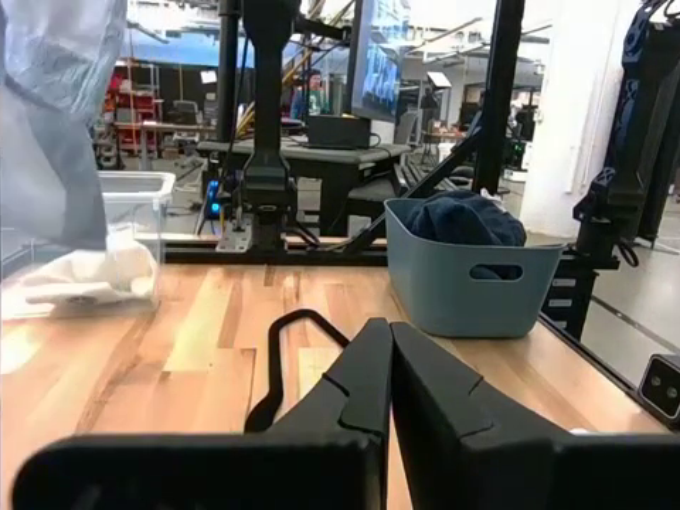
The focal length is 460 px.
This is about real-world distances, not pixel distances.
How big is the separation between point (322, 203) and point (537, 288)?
0.802 m

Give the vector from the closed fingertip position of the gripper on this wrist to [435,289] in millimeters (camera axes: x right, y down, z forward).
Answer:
(107, 23, 460)

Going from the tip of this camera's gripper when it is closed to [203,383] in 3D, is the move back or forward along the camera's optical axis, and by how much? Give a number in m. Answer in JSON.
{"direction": "forward", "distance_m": 0.355}

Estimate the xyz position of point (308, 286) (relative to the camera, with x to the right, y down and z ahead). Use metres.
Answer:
(-0.050, 0.050, 0.720)

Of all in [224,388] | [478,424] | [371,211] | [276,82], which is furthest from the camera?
[371,211]

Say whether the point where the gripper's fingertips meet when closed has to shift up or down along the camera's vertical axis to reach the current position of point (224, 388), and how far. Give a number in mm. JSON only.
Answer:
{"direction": "down", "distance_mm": 114}

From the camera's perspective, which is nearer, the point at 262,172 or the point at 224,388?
the point at 224,388

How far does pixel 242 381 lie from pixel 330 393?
42.7cm

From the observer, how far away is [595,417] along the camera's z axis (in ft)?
1.439

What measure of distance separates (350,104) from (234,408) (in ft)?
3.021

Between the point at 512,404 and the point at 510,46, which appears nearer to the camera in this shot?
the point at 512,404

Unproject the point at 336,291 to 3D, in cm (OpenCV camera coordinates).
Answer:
(-0.6, 5.6, 70.6)

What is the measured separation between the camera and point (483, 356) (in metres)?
0.542

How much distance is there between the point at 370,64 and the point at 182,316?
0.895 meters

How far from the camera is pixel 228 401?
0.439m

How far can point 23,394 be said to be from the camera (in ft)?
1.438

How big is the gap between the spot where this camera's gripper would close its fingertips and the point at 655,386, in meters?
0.459

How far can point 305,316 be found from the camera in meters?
0.613

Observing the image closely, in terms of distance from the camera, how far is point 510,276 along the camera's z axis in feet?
1.862

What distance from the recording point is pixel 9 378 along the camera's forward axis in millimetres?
458

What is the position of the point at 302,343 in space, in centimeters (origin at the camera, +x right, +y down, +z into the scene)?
(-4.5, 10.6, 54.9)

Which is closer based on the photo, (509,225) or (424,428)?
(424,428)

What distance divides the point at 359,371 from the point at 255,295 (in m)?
0.618

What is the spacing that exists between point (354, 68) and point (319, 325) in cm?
78.5

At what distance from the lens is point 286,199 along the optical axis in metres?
0.746

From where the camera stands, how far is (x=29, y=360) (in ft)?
1.608

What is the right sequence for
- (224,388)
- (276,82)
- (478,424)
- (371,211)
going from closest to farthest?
1. (478,424)
2. (224,388)
3. (276,82)
4. (371,211)
